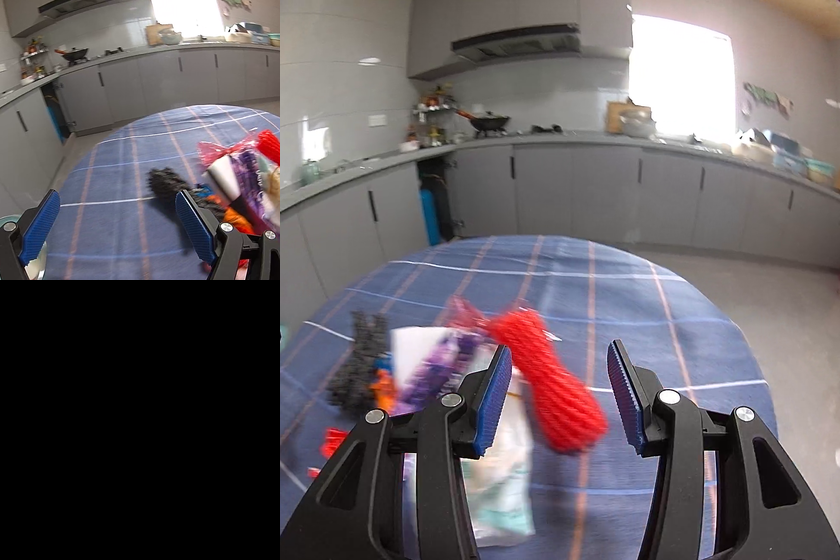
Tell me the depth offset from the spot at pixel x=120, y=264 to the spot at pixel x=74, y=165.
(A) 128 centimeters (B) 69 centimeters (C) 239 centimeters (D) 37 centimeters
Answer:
A
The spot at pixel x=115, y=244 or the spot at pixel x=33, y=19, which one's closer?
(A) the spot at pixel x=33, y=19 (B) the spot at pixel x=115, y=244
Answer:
B
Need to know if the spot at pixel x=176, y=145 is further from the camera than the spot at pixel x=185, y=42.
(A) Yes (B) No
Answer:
B
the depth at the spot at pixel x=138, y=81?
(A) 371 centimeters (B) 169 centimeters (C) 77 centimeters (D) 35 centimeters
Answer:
B
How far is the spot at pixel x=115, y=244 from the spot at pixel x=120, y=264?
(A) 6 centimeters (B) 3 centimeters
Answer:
B
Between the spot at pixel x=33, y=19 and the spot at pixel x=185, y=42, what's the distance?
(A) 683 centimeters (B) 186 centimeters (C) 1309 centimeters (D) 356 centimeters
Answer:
B
